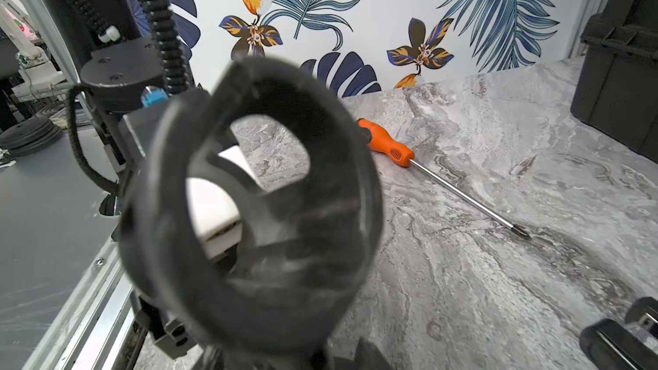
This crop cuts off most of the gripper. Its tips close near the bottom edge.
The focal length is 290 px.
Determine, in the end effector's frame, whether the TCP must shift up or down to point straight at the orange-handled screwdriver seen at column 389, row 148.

Down.

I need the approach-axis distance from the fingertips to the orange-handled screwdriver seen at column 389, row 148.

About 32.7 cm.

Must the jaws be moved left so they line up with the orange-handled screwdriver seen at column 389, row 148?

No.

